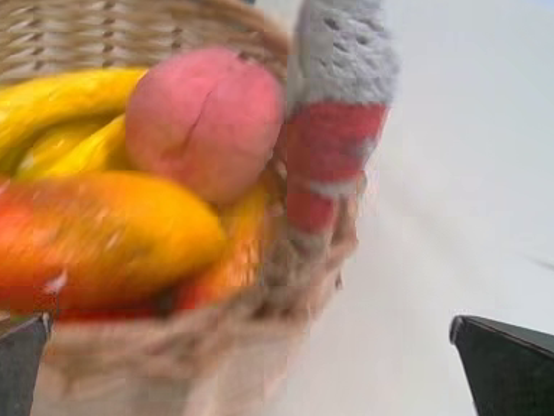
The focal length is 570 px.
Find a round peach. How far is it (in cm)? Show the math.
Pixel: (205, 117)
Edges: (138, 88), (271, 150)
Apparent size = √((271 - 138)² + (150 - 88)²) = 147 px
Physical size ≈ 5.9 cm
Depth = focal length · physical size / apparent size = 570 · 5.9 / 147 = 22.9 cm
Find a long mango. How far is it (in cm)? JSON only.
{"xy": [59, 237], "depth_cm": 18.3}
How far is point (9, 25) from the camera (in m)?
0.266
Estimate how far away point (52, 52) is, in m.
0.281
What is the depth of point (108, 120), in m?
0.254
